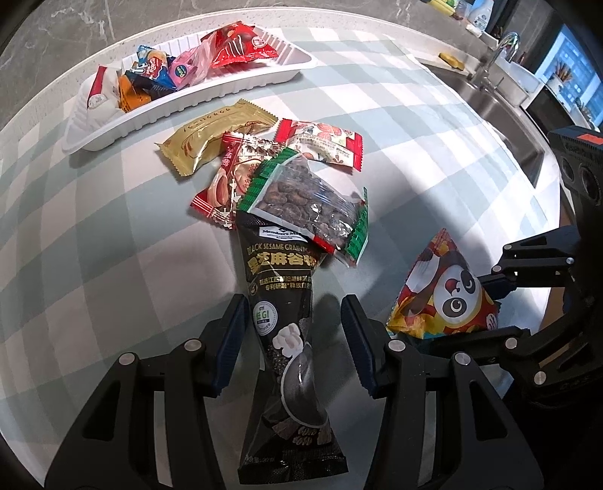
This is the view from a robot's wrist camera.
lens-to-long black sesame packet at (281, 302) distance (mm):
101
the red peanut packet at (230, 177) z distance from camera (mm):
135
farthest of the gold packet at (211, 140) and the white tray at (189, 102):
white tray
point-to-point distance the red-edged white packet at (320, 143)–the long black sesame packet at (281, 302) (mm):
121
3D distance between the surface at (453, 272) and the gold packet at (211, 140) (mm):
179
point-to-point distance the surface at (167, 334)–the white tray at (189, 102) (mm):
195
